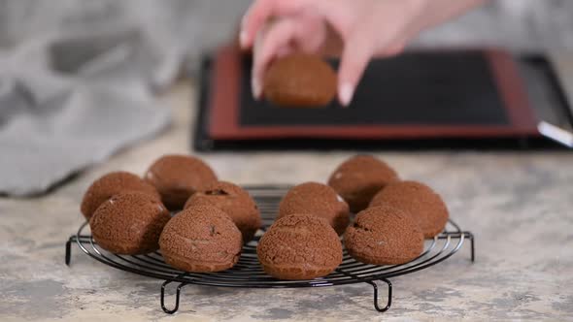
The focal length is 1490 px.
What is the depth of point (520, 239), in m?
1.368
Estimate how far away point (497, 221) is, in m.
1.409
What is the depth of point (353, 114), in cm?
161.9
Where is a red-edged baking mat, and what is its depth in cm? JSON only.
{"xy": [375, 108], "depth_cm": 163.1}
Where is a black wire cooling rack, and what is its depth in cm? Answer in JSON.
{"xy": [254, 271], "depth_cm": 123.8}
